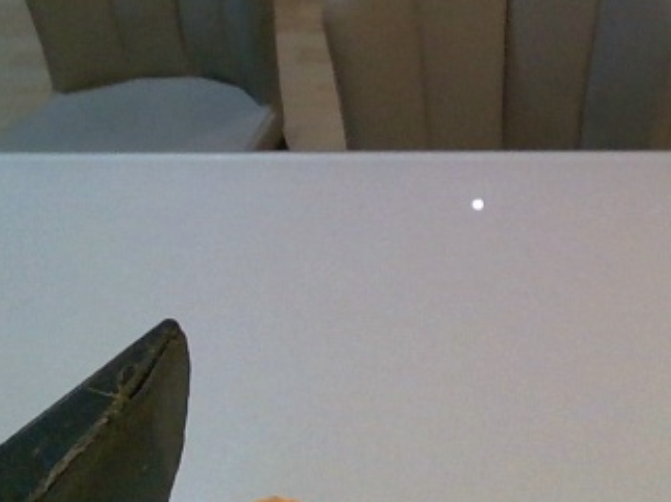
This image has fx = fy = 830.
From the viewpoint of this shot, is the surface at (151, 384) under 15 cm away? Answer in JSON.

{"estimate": true}

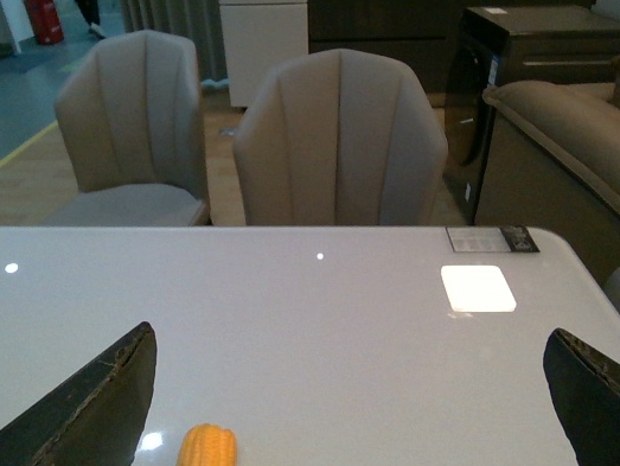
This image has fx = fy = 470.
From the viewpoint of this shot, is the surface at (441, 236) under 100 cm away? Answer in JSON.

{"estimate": true}

